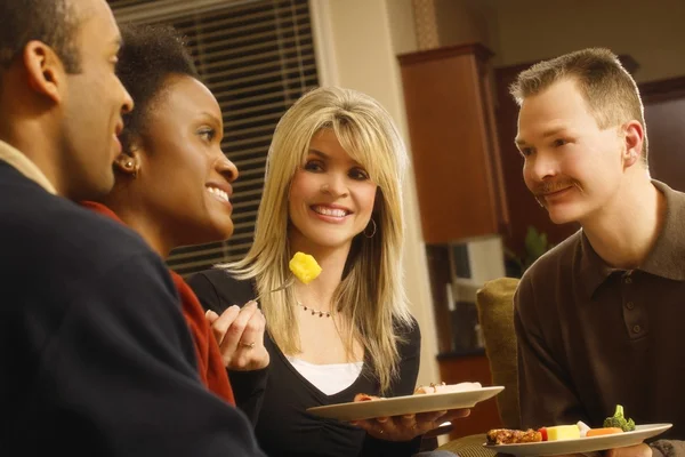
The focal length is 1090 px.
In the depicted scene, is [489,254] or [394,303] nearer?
[394,303]

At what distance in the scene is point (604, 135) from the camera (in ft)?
8.32

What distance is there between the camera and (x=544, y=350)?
8.75 ft

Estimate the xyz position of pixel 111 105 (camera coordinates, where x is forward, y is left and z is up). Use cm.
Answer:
(122, 26, 14)

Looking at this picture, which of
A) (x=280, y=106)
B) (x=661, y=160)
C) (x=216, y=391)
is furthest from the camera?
(x=661, y=160)

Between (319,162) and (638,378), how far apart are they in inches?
38.0

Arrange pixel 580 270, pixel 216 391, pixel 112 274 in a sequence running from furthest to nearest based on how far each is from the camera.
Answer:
pixel 580 270 > pixel 216 391 > pixel 112 274

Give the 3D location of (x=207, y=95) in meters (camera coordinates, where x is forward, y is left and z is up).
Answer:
(1.91, 0.24, 0.23)

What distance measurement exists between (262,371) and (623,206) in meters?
0.93

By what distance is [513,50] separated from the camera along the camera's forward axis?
9492 mm

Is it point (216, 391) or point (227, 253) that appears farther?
point (227, 253)

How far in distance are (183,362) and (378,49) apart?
564cm

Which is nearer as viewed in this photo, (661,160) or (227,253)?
(227,253)

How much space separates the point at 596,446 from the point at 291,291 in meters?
1.03

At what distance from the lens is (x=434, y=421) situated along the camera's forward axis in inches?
95.0

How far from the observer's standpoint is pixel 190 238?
1785 millimetres

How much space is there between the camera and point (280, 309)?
2.81 meters

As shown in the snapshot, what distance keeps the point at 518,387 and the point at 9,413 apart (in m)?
1.92

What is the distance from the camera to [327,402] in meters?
2.68

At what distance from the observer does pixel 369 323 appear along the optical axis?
9.51 ft

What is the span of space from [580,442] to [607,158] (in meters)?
0.74

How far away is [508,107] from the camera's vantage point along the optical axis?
9.02m

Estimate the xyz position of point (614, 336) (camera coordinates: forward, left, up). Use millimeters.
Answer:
(2547, -635, -251)
